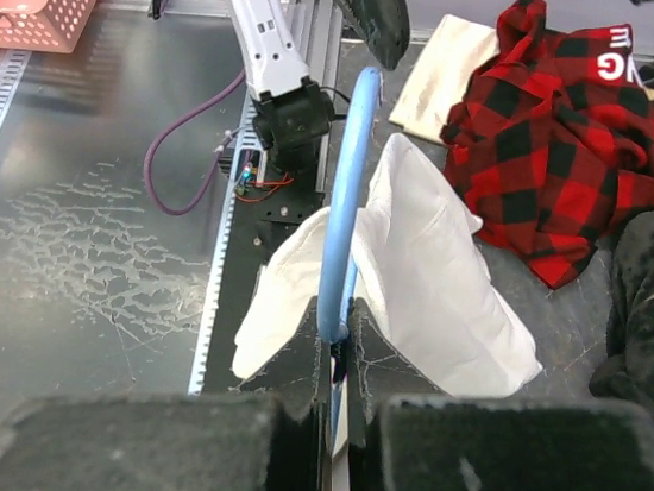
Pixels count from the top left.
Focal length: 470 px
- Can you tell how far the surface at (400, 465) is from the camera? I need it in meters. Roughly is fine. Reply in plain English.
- The image puts the surface at (400, 465) at a depth of 0.03 meters.
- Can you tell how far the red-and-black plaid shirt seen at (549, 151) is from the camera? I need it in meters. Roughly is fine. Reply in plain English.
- The image puts the red-and-black plaid shirt seen at (549, 151) at a depth of 0.52 meters.
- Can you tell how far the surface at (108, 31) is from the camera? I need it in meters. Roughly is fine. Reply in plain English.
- The image puts the surface at (108, 31) at a depth of 0.75 meters.
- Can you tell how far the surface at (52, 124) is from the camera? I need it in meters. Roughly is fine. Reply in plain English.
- The image puts the surface at (52, 124) at a depth of 0.68 meters.
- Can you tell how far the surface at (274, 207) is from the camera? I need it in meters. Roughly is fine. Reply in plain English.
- The image puts the surface at (274, 207) at a depth of 0.61 meters.
